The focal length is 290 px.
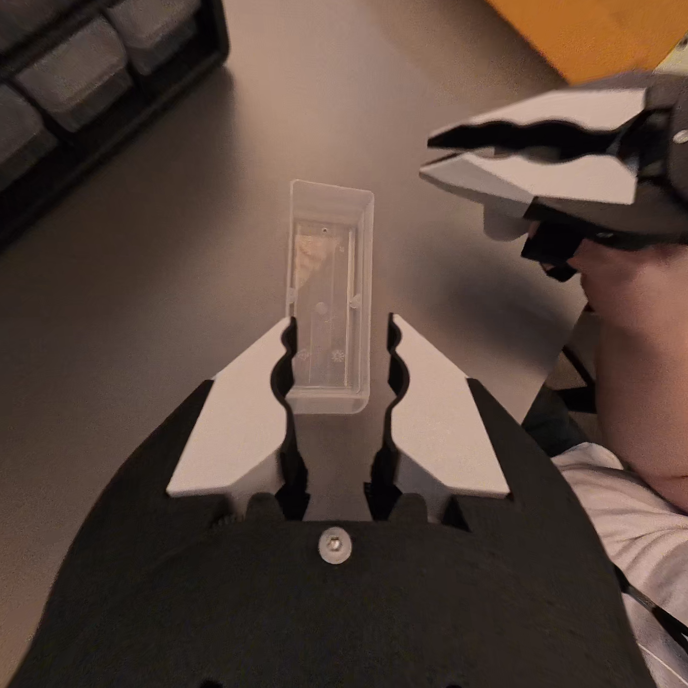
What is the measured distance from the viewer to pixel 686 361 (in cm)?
21.5

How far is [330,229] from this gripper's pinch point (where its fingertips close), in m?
0.106

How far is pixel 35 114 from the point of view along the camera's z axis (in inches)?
5.93

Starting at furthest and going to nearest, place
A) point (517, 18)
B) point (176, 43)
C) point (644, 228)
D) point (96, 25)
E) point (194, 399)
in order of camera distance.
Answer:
point (517, 18)
point (176, 43)
point (96, 25)
point (644, 228)
point (194, 399)

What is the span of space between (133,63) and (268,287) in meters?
0.156

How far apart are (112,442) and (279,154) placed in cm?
23.8

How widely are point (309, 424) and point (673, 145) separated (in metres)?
0.245

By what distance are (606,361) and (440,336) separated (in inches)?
6.48

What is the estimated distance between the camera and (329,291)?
22.3 centimetres

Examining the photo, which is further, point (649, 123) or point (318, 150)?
point (318, 150)

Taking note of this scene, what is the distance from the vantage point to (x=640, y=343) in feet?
0.719

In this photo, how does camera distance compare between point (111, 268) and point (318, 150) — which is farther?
point (318, 150)

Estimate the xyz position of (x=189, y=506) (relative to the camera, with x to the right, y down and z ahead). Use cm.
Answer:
(-3.2, 3.4, 6.0)

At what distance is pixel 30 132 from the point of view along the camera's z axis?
15.1cm

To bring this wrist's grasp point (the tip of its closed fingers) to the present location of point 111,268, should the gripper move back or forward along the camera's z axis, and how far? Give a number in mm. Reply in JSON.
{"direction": "forward", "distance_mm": 42}

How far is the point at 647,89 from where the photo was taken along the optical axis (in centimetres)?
14.6

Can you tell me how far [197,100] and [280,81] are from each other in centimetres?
6.7

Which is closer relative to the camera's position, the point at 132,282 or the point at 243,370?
the point at 243,370

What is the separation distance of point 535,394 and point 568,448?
216 millimetres

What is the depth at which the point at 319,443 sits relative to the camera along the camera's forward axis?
21.3 cm

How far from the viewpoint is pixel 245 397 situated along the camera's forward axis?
8.6 centimetres

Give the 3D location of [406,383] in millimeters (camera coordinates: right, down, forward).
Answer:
(20, 13, 92)

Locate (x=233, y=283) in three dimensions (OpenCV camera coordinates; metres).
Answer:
(-0.081, -0.044, 0.211)

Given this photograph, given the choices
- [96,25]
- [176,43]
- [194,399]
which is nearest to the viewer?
[194,399]

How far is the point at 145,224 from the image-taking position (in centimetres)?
20.2

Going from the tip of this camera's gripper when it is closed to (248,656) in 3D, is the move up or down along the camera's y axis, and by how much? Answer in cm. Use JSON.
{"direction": "down", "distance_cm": 5.7}

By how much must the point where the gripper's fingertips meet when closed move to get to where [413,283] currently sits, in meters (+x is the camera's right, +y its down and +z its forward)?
(0.059, -0.036, 0.088)
